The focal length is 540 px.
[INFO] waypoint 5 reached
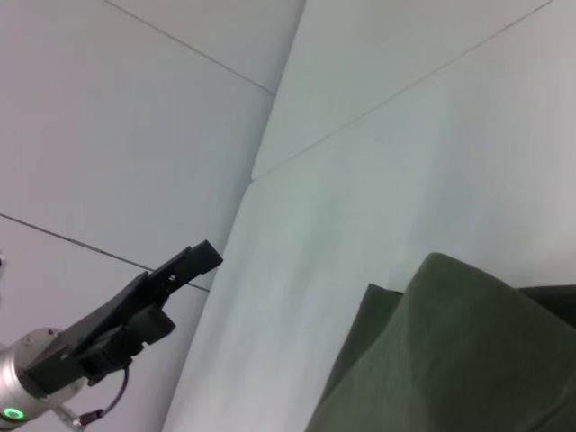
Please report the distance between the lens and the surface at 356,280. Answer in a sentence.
The depth is 51.0cm.
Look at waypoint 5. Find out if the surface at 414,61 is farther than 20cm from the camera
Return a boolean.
true
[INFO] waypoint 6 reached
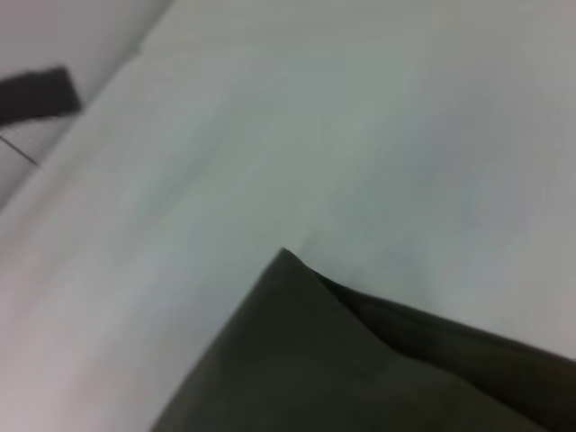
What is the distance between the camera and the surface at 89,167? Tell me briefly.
63.7cm, roughly.
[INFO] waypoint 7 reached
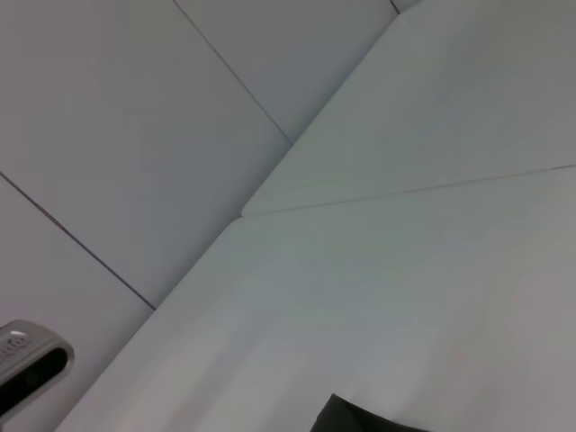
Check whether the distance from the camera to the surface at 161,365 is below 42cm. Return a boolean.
false
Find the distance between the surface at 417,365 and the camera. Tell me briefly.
Around 39.2cm.
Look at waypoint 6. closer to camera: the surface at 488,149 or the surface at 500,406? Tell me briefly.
The surface at 500,406, it seems.
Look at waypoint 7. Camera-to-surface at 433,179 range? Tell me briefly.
About 57.2cm.
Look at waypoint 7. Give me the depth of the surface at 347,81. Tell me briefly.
Roughly 108.9cm from the viewpoint.
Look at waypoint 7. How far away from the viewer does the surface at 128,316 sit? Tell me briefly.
About 86.0cm from the camera.
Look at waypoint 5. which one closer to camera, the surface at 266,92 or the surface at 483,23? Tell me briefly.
Closer: the surface at 483,23
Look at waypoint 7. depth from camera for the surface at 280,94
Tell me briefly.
Approximately 102.5cm.
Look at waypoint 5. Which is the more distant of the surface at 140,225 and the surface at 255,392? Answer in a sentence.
The surface at 140,225 is the farther one.
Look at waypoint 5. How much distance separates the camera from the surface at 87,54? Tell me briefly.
89.3cm or so.
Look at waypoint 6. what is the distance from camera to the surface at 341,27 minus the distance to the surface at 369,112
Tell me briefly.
By about 9.8cm.
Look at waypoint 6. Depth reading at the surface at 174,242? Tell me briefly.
Around 43.0cm.
